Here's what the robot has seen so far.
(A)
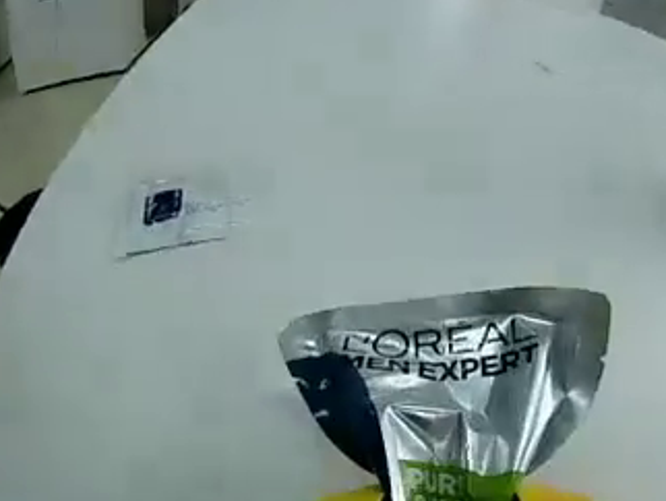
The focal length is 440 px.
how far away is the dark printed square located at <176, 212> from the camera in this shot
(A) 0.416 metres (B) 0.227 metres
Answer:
(B)
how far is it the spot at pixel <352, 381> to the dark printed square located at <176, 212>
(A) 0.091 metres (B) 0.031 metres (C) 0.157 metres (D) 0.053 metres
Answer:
(C)
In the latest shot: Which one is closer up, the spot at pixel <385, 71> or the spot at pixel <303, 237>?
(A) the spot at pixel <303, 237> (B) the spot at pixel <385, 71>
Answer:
(A)
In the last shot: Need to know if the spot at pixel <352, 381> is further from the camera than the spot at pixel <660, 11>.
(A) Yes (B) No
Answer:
(B)
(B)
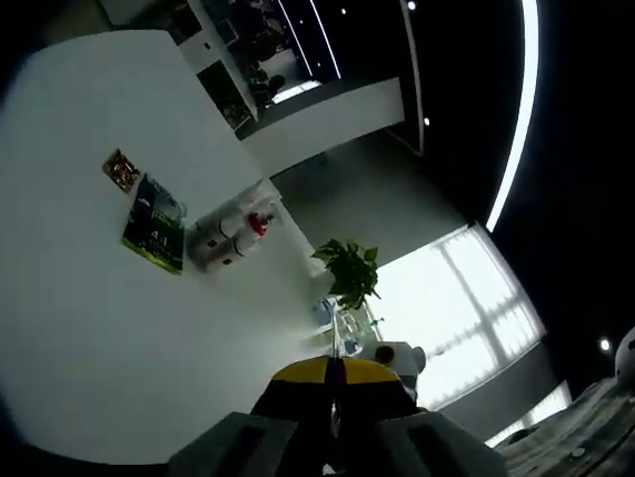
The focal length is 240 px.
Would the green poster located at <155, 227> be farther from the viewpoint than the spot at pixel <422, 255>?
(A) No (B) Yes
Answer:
(A)
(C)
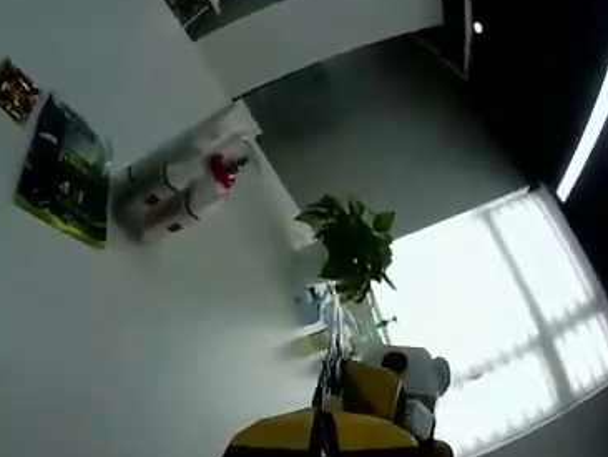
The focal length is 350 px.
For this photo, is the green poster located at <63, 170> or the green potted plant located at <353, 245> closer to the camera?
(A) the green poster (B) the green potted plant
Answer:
(A)
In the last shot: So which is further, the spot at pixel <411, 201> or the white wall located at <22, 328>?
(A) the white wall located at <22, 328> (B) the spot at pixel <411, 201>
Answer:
(B)
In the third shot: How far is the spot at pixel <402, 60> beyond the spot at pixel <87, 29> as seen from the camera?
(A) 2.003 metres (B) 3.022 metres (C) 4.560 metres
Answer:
(B)
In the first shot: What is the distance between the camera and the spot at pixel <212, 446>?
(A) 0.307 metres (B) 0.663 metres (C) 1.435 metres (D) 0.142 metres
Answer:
(D)
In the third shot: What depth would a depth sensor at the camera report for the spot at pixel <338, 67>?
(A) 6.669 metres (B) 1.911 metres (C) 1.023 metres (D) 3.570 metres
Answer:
(D)
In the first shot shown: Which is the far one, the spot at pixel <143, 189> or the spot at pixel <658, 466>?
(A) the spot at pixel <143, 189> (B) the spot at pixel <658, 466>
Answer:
(A)
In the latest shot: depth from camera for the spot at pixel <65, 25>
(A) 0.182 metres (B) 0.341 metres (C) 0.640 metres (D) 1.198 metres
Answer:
(B)
